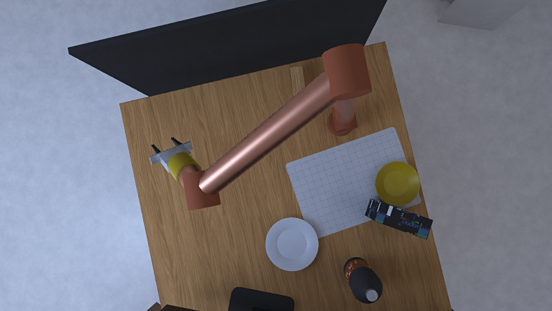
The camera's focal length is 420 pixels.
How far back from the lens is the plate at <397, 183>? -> 1.44 m
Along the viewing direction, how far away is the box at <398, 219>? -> 1.23 m
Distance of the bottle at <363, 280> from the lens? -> 1.19 m
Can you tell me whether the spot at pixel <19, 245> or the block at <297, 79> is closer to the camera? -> the block at <297, 79>
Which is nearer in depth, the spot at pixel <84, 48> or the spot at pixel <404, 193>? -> the spot at pixel <84, 48>
